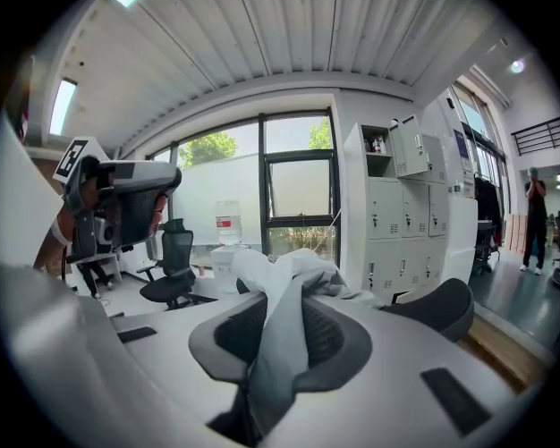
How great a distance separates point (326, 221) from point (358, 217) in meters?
0.755

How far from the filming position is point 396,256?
0.893 metres

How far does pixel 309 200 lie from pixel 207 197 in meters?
1.573

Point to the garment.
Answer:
(288, 284)

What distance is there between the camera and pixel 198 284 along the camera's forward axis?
167.3 cm

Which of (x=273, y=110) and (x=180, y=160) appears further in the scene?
(x=180, y=160)

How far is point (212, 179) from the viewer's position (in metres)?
1.969

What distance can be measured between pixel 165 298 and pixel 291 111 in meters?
2.827

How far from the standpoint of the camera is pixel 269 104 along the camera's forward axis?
1.516m

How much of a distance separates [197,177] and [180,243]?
1161 mm

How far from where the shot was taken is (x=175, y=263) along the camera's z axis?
143.5 centimetres

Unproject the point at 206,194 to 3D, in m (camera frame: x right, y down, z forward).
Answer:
(-1.182, -0.474, 2.005)

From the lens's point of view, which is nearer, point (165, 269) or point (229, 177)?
point (165, 269)

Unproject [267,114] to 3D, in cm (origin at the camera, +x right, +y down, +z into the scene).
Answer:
(-19.6, -166.0, 172.4)

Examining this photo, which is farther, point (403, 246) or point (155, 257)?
point (155, 257)

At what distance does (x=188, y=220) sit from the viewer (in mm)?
2101

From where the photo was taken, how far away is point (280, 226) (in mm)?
1903

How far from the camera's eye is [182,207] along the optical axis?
82.91 inches
